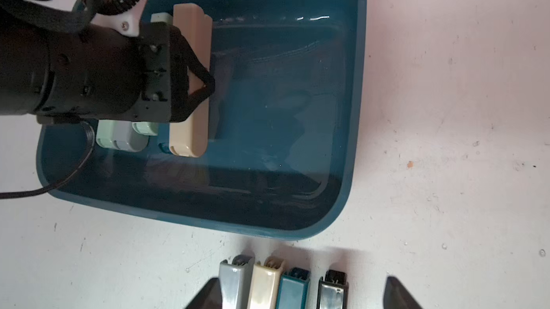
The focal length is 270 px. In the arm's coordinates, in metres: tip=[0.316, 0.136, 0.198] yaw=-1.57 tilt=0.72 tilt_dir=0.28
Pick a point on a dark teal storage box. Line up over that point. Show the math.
Dark teal storage box: at (357, 69)
Going straight down, the gripper lands at: (348, 236)
Offset right in the image ≈ 0.016 m
Offset up in the image ≈ 0.132 m
Image right, in the arm's axes = (cos(yaw), sin(yaw)) = (cos(-1.57), sin(-1.57)) = (0.001, -1.000)
Image up, in the arm's axes = (-sin(yaw), cos(yaw)) = (1.000, 0.001)
Move = offset right × image right + offset up × image up = 0.016 × (0.001, -1.000) + 0.132 × (1.000, 0.001) = (0.132, -0.016) m
Goal = tip + move = (0.316, 0.136) + (0.132, -0.016) = (0.448, 0.120) m
Distance to move = √(0.132² + (-0.016)²) = 0.133 m
Lined up before moving (within 0.02 m)? 0.133 ≥ 0.02, so no
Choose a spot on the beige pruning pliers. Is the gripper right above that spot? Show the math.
Beige pruning pliers: at (189, 134)
Going straight down, the gripper lands at: (348, 236)
Offset right in the image ≈ -0.155 m
Offset up in the image ≈ 0.093 m
Image right, in the arm's axes = (cos(yaw), sin(yaw)) = (cos(-1.57), sin(-1.57)) = (0.001, -1.000)
Image up, in the arm's axes = (-sin(yaw), cos(yaw)) = (1.000, 0.001)
Move = offset right × image right + offset up × image up = -0.155 × (0.001, -1.000) + 0.093 × (1.000, 0.001) = (0.093, 0.155) m
Goal = tip + move = (0.316, 0.136) + (0.093, 0.155) = (0.409, 0.291) m
Distance to move = √(0.093² + 0.155²) = 0.181 m
Lined up (within 0.02 m)? 0.181 ≥ 0.02, so no
